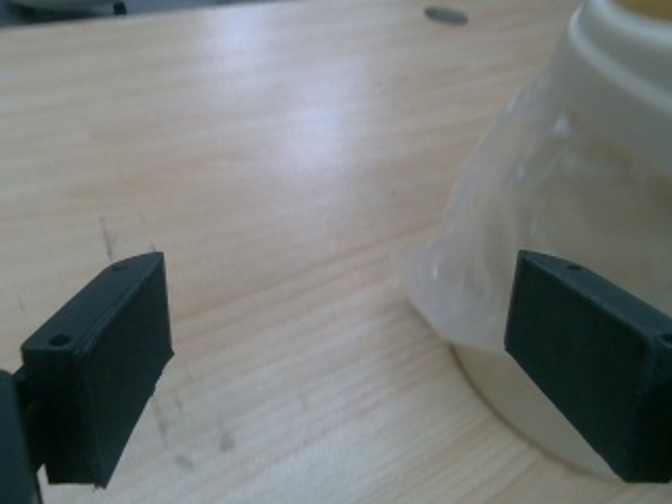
Question: Which is the closer of the two, the point at (540, 57) or the point at (406, 292)?
Answer: The point at (406, 292).

Question: Give an estimate of the distance between the point at (645, 99) and the point at (601, 343). Answer in centimetres.
Answer: 6.8cm.

Question: So how far away from us is the point at (423, 423) in this picture? Answer in centimetres.
Answer: 19.7cm.

Question: What's the spatial distance between the point at (460, 423) and the point at (540, 57)? Answer in centimetres.
Answer: 39.7cm.

Question: distance from the point at (406, 292) to the point at (423, 423)? Answer in centimetres.
Answer: 6.4cm.

Question: What's the distance from my viewpoint to the point at (7, 309)? Answer in centimetres.
Answer: 19.6cm.

